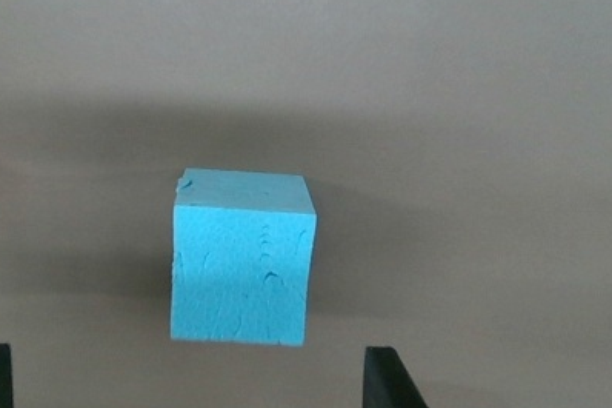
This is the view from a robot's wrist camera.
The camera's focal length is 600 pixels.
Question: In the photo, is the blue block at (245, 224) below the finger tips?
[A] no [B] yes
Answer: A

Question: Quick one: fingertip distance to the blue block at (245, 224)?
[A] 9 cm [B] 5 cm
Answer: A

